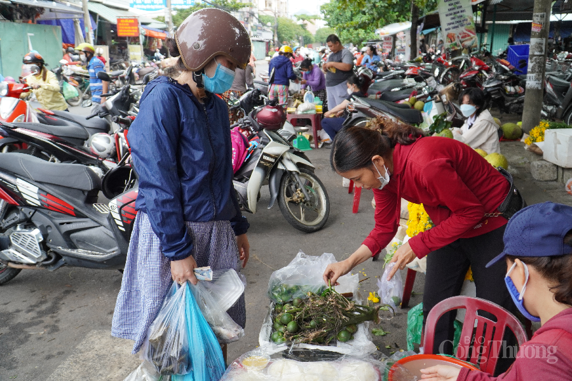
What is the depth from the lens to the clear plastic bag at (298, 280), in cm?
242.8
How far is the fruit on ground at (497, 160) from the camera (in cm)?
457.4
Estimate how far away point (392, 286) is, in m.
3.127
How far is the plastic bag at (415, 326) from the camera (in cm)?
253.9
